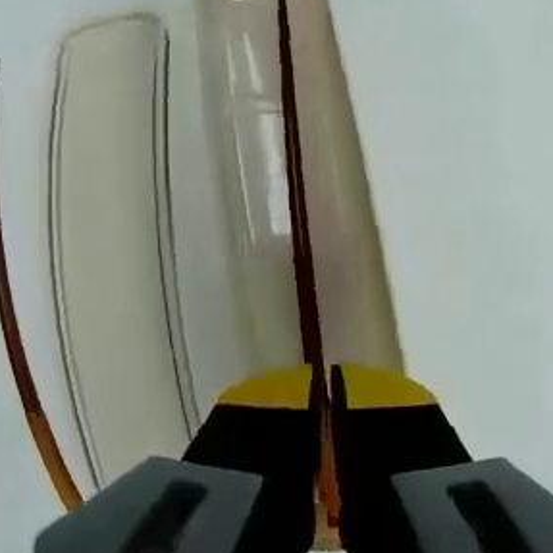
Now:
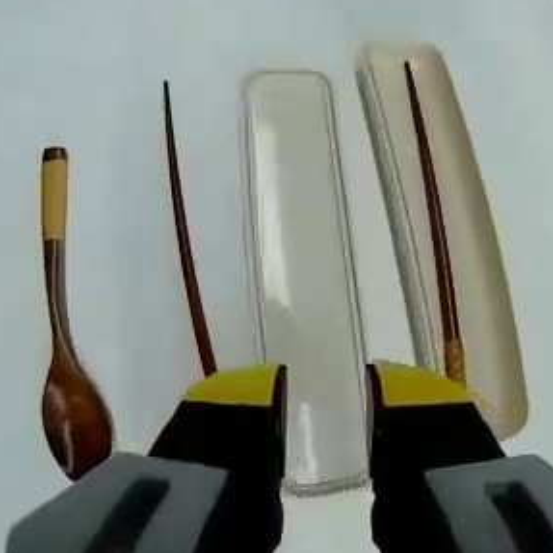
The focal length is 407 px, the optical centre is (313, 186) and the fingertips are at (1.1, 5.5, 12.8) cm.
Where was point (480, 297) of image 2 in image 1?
[354, 283]
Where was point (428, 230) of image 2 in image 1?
[285, 195]
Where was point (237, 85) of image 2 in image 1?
[64, 45]
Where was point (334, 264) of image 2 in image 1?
[136, 246]
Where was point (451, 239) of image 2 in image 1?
[316, 208]
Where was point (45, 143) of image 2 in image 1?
out of view
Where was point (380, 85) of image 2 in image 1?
[229, 10]
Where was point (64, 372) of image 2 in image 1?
out of view
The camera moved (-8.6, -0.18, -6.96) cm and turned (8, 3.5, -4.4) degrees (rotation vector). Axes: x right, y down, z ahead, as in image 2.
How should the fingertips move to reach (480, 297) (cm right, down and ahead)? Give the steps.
Same point in image 1: (354, 283)
Lens distortion: too large to triangulate
Depth: about 21.7 cm
Right of the camera: about 9.7 cm
Down from the camera: about 6.5 cm
Offset = (right, down, depth) - fingertips = (9.7, 6.5, 21.7) - (1.1, 5.5, 12.8) = (8.6, 1.0, 8.9) cm
Between the fingers? no
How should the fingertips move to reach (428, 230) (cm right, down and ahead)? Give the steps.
Same point in image 1: (285, 195)
Lens distortion: small
With the camera's turn undone = (285, 195) rotated by (-8, -3.5, 4.4) degrees = (257, 249)
Shift in x = 257 - 428 = -171 px
Pixels from centre = 257 - 313 = -56 px
Depth = (focal length * move right - pixels from centre * move ahead) / shift = (407 * (-8.6) - (-56) * (-6.96)) / (-171) = (-3500.2 - 389.76) / (-171) = -3889.96 / (-171) = 22.7 cm
Right of the camera: about 6.6 cm
Down from the camera: about 2.5 cm
Offset = (right, down, depth) - fingertips = (6.6, 2.5, 22.7) - (1.1, 5.5, 12.8) = (5.5, -3.0, 9.9) cm
Between the fingers? no
